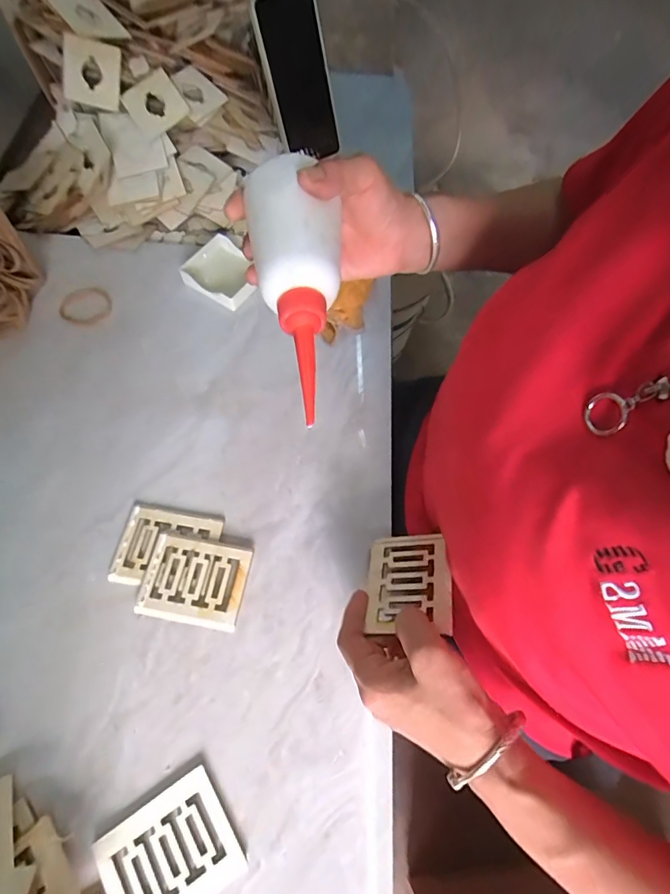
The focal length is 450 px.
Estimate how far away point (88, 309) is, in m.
0.492
